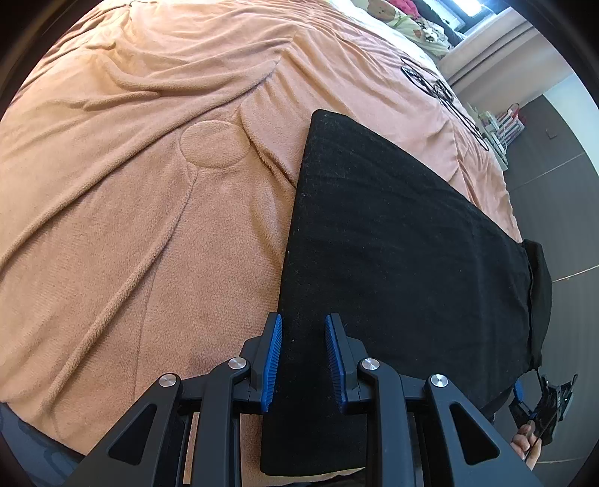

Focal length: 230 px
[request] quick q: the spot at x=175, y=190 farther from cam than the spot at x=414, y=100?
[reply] no
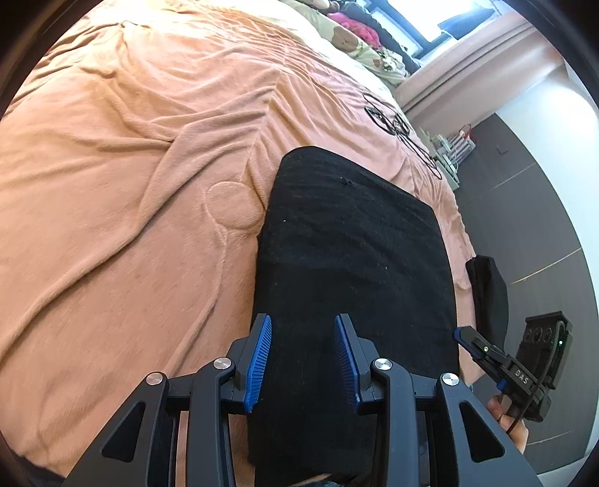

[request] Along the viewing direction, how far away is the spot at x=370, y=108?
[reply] 55.2 centimetres
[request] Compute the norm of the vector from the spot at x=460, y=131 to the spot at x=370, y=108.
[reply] 133.6 centimetres
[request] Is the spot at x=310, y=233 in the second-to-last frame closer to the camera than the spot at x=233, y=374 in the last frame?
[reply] no
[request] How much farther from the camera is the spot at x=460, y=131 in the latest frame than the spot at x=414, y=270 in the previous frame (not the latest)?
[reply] 107.1 centimetres
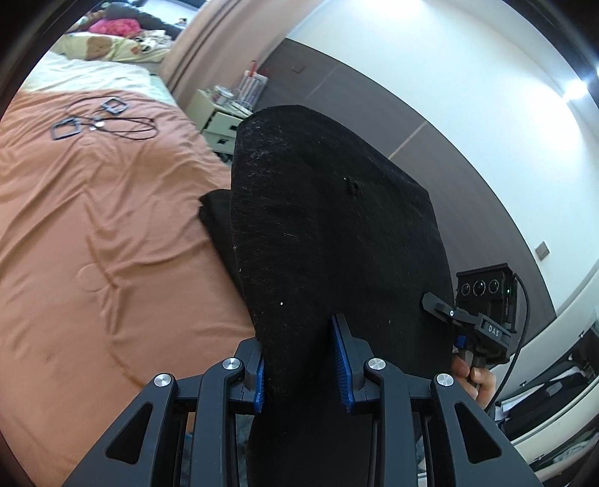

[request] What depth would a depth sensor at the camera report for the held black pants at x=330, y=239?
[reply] 14.3 centimetres
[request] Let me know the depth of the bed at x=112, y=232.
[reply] 27.6 centimetres
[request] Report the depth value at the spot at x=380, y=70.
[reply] 93.4 centimetres
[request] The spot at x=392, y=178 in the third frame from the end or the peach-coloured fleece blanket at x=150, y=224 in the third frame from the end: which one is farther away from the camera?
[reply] the spot at x=392, y=178 in the third frame from the end
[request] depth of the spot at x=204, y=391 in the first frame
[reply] 6.0 centimetres
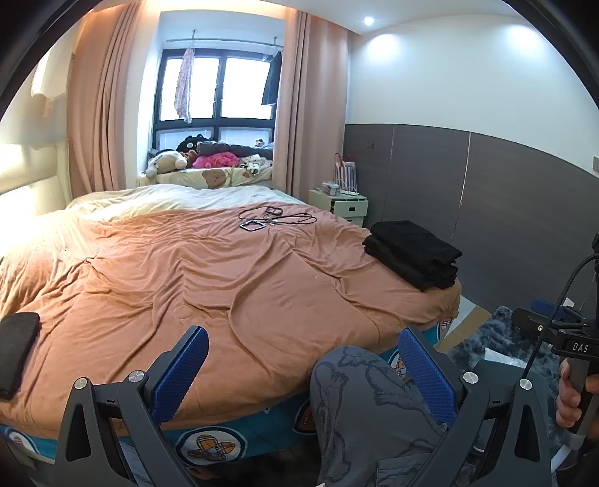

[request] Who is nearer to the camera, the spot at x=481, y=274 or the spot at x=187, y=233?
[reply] the spot at x=187, y=233
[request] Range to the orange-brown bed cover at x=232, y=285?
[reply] 57.6 centimetres
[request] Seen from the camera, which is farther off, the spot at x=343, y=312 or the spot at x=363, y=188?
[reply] the spot at x=363, y=188
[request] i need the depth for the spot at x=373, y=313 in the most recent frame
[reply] 51.0 centimetres
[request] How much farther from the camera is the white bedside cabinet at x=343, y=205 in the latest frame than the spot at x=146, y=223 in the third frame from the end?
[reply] 177.1 centimetres
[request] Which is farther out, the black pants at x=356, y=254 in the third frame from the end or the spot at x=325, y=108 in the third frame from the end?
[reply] the spot at x=325, y=108 in the third frame from the end
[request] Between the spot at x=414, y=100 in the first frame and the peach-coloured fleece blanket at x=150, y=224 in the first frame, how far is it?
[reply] 47.4 centimetres
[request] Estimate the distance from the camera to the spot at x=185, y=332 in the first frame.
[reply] 11.0 centimetres
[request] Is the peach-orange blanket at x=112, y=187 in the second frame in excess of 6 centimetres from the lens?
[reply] yes
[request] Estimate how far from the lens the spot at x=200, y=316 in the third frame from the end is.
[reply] 13.8 centimetres
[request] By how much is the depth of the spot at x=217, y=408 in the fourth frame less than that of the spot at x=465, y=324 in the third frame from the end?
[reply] 11.4 centimetres
